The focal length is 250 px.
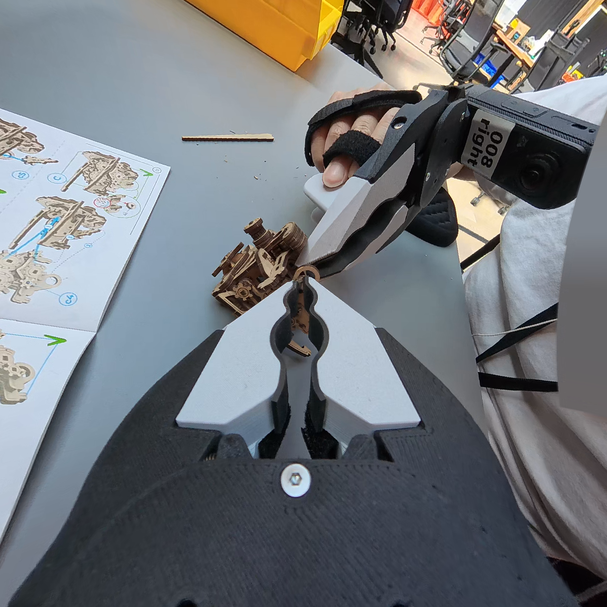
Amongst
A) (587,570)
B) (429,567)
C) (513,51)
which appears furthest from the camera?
(513,51)

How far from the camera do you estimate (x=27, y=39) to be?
22.2 centimetres

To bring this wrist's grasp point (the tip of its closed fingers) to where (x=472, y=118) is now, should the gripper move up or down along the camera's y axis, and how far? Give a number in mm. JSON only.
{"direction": "up", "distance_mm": 116}

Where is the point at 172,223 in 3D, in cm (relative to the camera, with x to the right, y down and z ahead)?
(-10.1, -6.2, 19.8)

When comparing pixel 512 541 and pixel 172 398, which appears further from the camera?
pixel 172 398

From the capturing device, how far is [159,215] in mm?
197

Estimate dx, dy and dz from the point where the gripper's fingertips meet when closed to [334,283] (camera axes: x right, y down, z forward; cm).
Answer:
(2.9, -0.5, 8.3)

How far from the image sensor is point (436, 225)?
1.047 ft

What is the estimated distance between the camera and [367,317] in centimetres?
23.3

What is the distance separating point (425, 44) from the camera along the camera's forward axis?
14.428 ft

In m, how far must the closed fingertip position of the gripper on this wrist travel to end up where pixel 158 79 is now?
0.29

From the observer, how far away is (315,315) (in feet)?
0.34

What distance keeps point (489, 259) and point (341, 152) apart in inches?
10.21

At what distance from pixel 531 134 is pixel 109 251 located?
0.893 ft

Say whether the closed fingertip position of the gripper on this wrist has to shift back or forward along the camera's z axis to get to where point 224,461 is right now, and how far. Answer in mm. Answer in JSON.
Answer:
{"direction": "back", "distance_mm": 99}

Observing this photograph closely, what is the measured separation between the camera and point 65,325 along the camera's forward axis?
0.14 m

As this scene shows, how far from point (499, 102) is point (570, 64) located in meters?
2.72

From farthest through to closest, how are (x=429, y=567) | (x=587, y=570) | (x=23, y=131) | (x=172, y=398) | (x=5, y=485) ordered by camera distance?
(x=587, y=570)
(x=23, y=131)
(x=5, y=485)
(x=172, y=398)
(x=429, y=567)

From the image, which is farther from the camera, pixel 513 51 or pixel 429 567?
pixel 513 51

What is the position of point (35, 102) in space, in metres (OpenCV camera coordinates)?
(-0.208, -0.155, 0.197)

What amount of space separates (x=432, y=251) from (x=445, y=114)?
19.4 centimetres

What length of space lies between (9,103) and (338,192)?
0.829 ft

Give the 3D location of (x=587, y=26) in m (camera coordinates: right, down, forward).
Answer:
(4.401, -4.298, 3.946)

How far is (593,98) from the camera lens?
256 millimetres

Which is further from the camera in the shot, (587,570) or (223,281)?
(587,570)

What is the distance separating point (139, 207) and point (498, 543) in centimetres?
24.3

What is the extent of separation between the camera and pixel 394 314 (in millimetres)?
248
